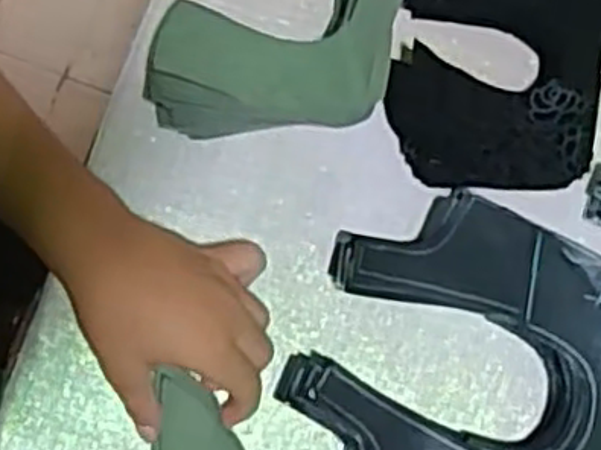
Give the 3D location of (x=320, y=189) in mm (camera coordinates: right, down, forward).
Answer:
(11, -21, 568)

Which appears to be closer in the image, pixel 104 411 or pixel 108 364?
pixel 108 364

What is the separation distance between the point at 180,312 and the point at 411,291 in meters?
0.140

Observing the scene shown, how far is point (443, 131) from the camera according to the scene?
1.860 ft

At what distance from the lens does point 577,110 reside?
1.826ft

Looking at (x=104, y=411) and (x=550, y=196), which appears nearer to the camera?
(x=104, y=411)

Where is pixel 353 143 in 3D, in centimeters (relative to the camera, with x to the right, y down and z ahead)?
(3.2, -4.9, 57.4)

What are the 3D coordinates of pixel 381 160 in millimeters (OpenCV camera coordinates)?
(48, -39, 574)

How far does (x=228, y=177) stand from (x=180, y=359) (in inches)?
5.21

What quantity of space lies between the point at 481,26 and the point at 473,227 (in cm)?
13.8

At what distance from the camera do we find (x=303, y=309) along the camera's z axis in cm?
55.2

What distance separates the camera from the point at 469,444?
1.745 feet

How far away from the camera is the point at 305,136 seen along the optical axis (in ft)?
1.875

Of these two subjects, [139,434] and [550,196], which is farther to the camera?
[550,196]

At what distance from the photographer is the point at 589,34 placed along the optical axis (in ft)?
1.954

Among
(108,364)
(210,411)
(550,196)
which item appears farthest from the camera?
(550,196)

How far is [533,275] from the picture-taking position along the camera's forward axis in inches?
21.62

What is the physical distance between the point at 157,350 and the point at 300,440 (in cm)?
11.0

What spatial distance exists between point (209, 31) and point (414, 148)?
141 mm

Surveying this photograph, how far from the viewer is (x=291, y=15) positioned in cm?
59.1

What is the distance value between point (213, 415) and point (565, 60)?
31.0 cm

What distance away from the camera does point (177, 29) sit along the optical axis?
52.2 centimetres

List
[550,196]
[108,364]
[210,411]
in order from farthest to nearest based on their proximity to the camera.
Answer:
1. [550,196]
2. [210,411]
3. [108,364]
